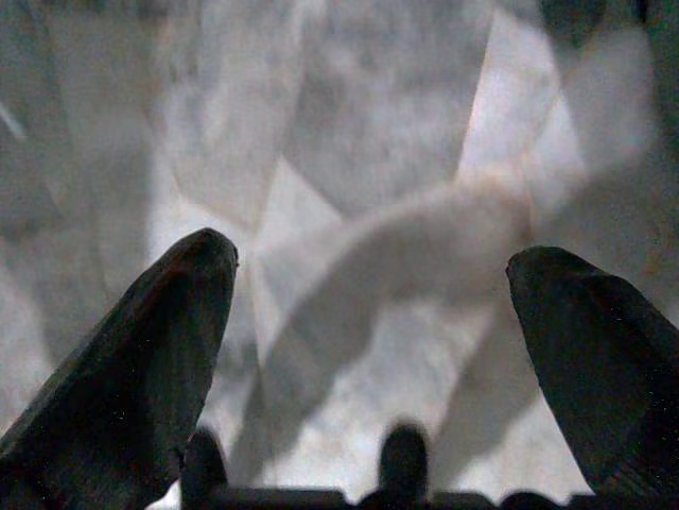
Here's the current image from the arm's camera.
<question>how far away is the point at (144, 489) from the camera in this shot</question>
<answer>6.5 centimetres.</answer>
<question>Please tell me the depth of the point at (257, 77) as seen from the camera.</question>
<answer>78.2 centimetres.</answer>
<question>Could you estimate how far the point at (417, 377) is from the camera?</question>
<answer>61.7 centimetres.</answer>
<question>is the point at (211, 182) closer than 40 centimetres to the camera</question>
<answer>Nope.</answer>
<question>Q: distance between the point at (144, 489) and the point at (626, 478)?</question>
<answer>7.3 centimetres.</answer>
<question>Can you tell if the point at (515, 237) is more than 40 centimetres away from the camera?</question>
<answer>Yep.</answer>
